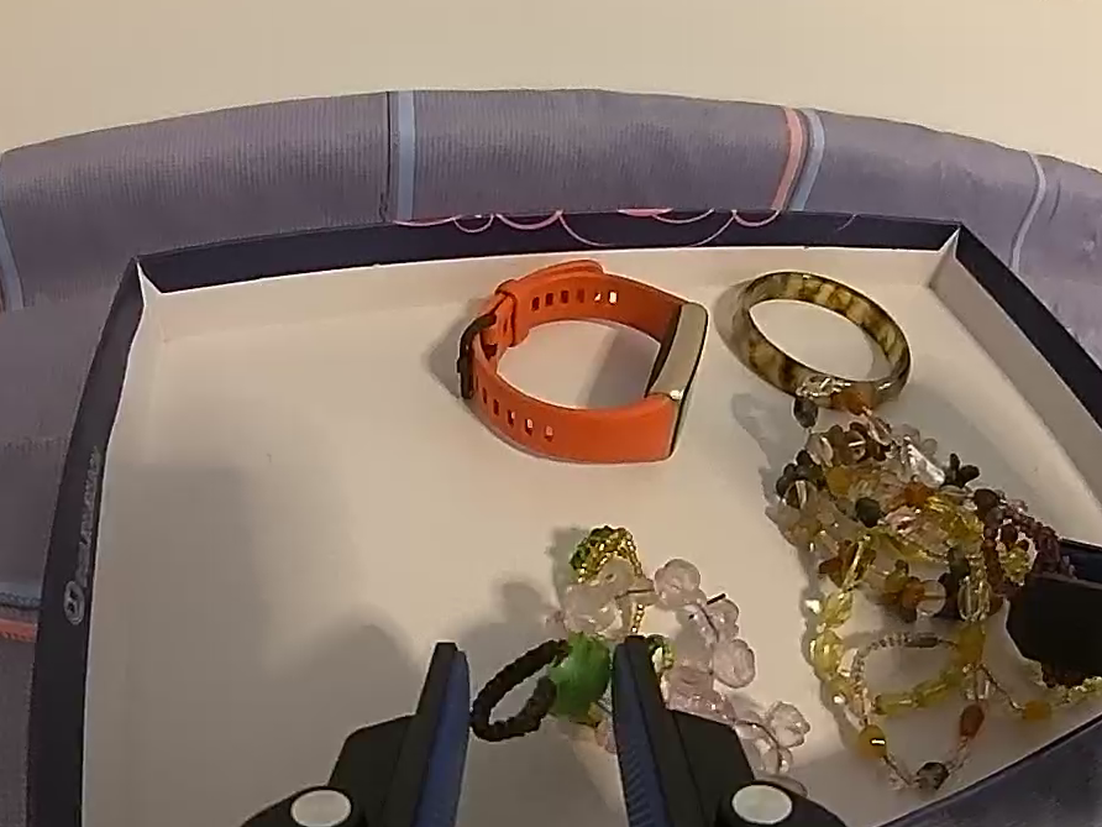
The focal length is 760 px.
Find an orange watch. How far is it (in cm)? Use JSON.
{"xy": [622, 435], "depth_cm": 18.1}
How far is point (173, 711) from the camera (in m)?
0.136
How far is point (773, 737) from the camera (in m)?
0.143
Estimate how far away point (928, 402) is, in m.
0.223
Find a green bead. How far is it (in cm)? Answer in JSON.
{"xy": [580, 680], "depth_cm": 14.1}
